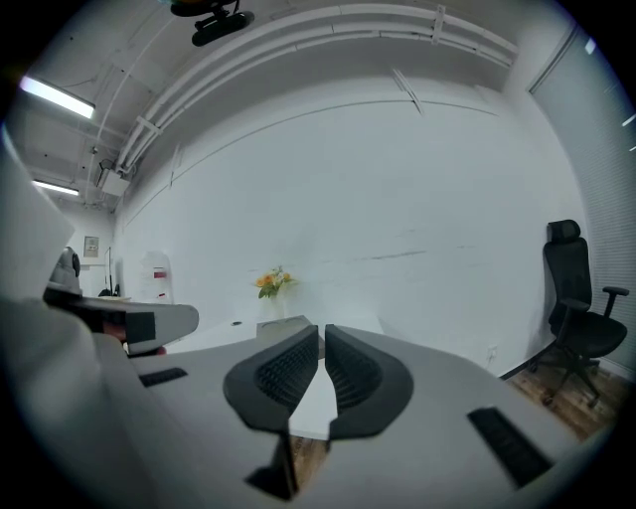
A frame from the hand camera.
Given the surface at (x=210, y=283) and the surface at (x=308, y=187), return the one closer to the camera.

The surface at (x=308, y=187).

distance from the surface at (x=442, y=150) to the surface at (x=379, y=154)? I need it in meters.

~0.414m.

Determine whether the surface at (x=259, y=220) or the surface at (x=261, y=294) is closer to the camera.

The surface at (x=261, y=294).

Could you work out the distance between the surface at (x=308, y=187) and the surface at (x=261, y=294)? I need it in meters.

~0.629m.

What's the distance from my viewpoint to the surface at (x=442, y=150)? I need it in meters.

~0.653m.

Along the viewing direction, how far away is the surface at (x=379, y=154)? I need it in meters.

~0.737m.

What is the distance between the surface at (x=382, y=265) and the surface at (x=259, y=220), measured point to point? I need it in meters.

~0.745m.

